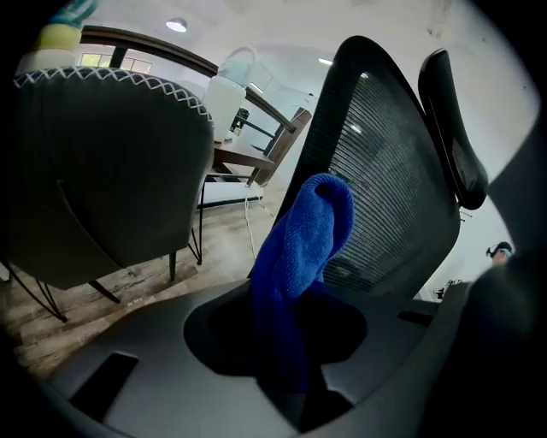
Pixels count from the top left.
the point at column 335, row 145 vs the point at column 315, row 245 nearer: the point at column 315, row 245
measured distance the point at column 335, row 145 to the blue cloth near column 301, row 249: 10.8 cm
range to the blue cloth near column 301, row 249: 7.9 cm
